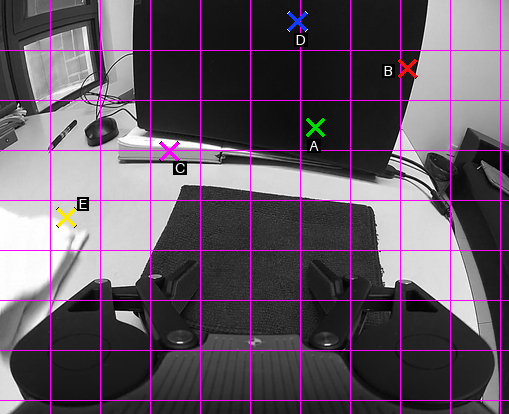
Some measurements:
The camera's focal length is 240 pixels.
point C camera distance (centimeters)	28.1
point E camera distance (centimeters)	21.6
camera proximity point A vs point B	point B
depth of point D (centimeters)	17.9
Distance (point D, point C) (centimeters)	20.5
